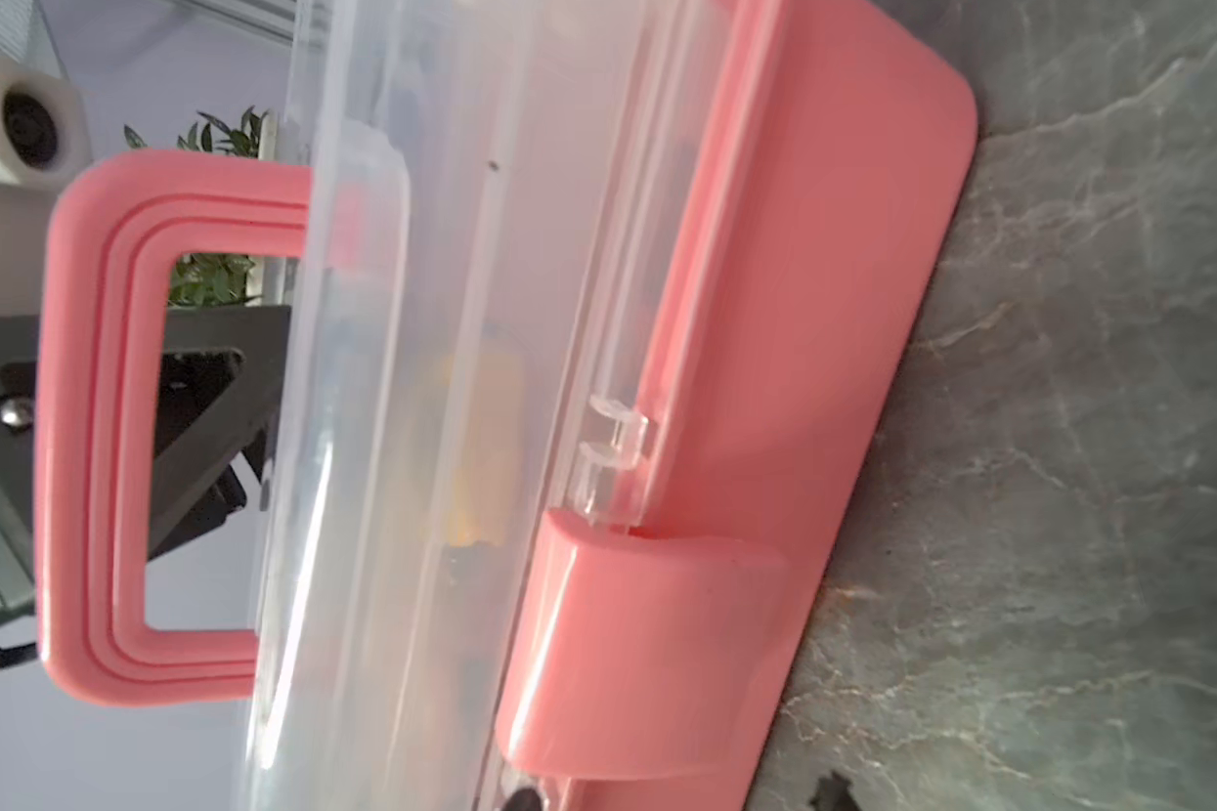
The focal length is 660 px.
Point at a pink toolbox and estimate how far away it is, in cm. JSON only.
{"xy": [613, 213], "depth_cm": 10.7}
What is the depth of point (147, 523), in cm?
14.7
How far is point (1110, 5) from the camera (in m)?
0.125
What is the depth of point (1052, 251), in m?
0.131
